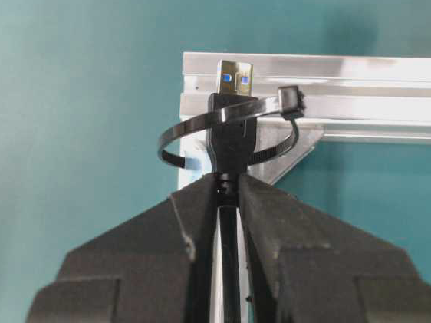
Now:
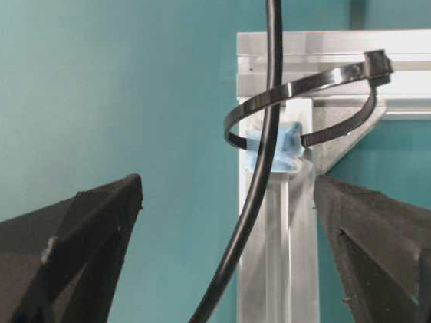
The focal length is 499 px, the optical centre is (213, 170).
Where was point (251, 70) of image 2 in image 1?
[196, 89]
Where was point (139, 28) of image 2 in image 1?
[95, 41]
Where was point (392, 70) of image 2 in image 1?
[303, 106]
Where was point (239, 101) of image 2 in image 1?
[181, 120]
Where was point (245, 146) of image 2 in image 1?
[183, 165]
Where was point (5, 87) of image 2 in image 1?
out of view
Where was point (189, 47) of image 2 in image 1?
[143, 61]
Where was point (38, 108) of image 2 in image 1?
out of view
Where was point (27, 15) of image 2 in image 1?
out of view
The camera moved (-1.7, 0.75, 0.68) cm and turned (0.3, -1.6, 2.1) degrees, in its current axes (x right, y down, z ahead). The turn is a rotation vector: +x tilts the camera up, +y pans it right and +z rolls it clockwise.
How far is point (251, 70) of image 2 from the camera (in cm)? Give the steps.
Match in image 1: (196, 89)
Lens distortion: small
Corrected for the turn = (196, 89) rotated by (-0.3, 1.6, -2.1) degrees = (207, 92)
Shift in x = 207 - 251 = -44 px
Pixels from centre = 207 - 213 = -6 px
Depth = (focal length * move right - pixels from centre * move ahead) / shift = (499 * (-1.7) - (-6) * 0.68) / (-44) = (-848.3 - (-4.08)) / (-44) = -844.22 / (-44) = 19.2 cm
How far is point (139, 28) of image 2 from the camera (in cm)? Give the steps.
Match in image 1: (95, 41)
Lens distortion: small
Corrected for the turn = (95, 41) rotated by (-0.3, 1.6, -2.1) degrees = (105, 49)
Shift in x = 105 - 139 = -34 px
Pixels from centre = 105 - 213 = -108 px
Depth = (focal length * move right - pixels from centre * move ahead) / shift = (499 * (-1.7) - (-108) * 0.68) / (-34) = (-848.3 - (-73.44)) / (-34) = -774.86 / (-34) = 22.8 cm
